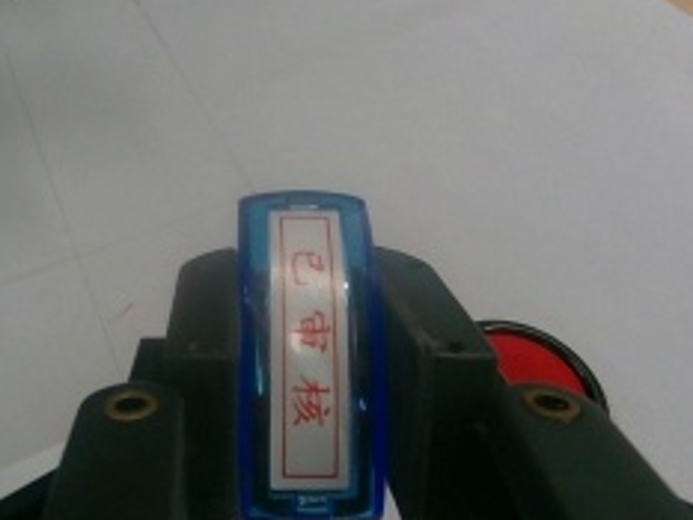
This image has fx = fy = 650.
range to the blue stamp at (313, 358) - 0.09 metres.
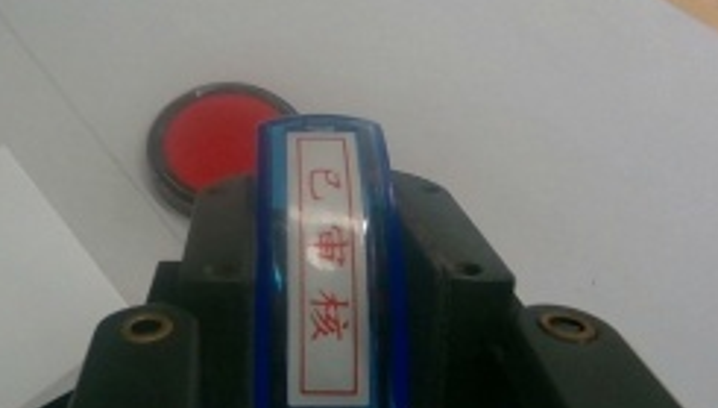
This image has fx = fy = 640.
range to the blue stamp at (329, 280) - 0.09 metres.
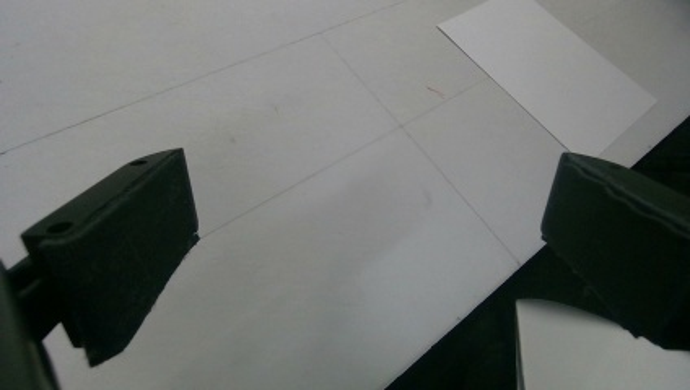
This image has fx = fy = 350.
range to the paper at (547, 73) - 0.26 metres.
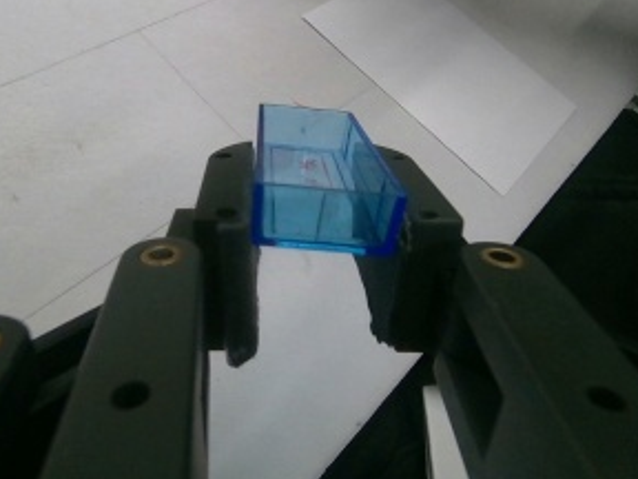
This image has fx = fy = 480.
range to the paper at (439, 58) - 0.29 metres.
